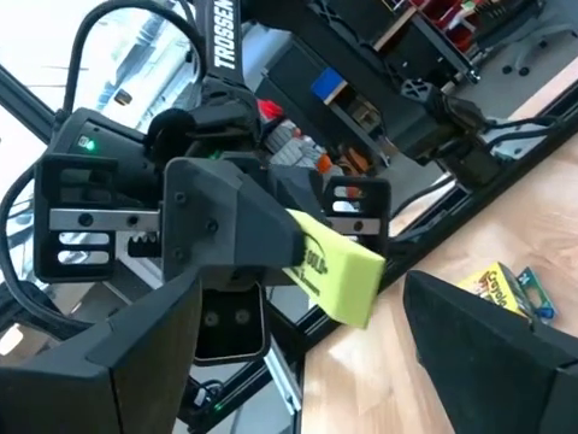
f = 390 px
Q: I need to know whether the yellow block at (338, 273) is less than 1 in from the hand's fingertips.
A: Yep
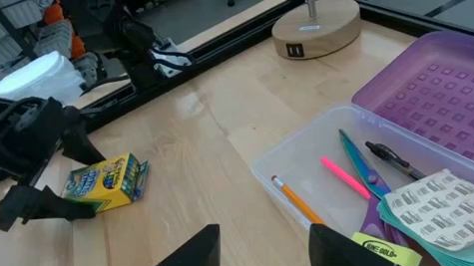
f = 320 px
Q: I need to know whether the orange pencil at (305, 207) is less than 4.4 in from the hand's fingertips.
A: Nope
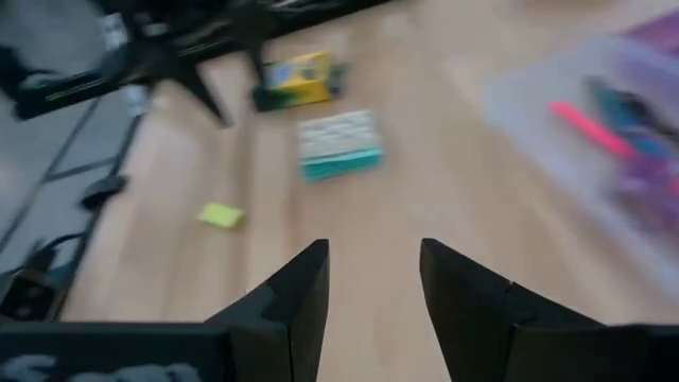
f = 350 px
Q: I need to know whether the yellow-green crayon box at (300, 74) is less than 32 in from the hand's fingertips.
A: Yep
